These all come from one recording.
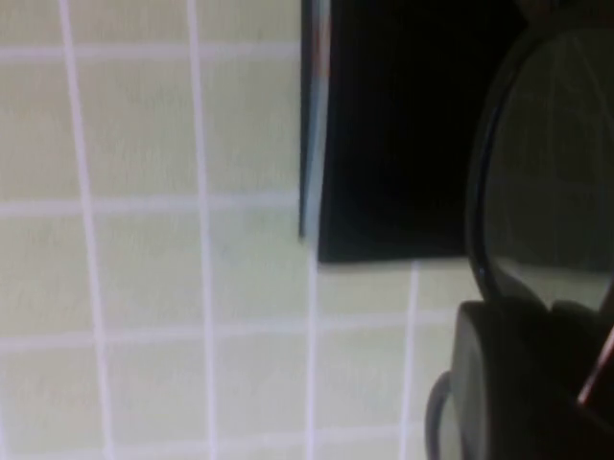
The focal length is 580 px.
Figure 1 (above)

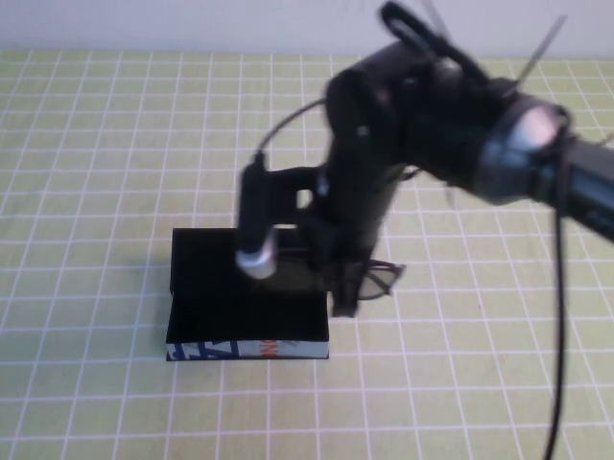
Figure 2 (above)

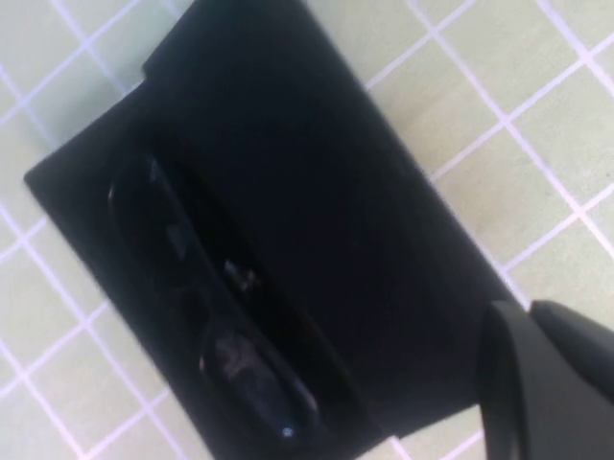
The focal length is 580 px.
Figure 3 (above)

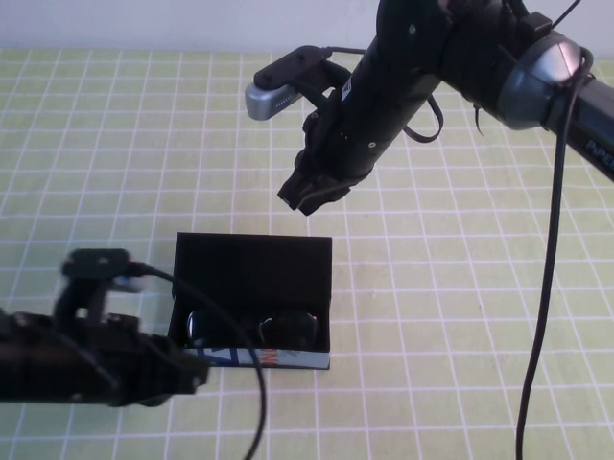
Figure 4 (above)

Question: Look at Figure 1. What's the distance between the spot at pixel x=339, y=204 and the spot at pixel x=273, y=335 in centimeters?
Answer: The actual distance between the spot at pixel x=339, y=204 and the spot at pixel x=273, y=335 is close to 6.8 centimetres.

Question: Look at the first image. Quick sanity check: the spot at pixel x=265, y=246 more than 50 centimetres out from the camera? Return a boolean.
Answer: False

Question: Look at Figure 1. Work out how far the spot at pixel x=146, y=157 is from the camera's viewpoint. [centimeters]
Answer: The estimated depth of the spot at pixel x=146, y=157 from the camera is 20.1 centimetres.

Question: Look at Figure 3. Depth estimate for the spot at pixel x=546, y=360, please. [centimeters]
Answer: The spot at pixel x=546, y=360 has a depth from the camera of 8.6 centimetres.

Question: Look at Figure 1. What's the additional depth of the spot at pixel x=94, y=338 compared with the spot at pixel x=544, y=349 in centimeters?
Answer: The front-to-back separation from the spot at pixel x=544, y=349 back to the spot at pixel x=94, y=338 is 12.8 centimetres.

